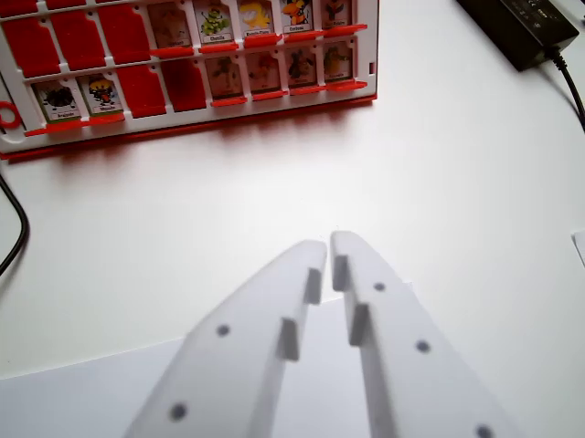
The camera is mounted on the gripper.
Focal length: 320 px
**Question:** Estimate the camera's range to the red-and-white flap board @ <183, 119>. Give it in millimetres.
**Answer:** 258 millimetres from the camera.

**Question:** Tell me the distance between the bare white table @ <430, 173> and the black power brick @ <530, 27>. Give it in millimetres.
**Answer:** About 172 millimetres.

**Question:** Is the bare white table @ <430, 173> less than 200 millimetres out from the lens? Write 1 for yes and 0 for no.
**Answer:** 0

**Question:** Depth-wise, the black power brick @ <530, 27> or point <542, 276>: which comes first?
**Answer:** Point <542, 276> is closer.

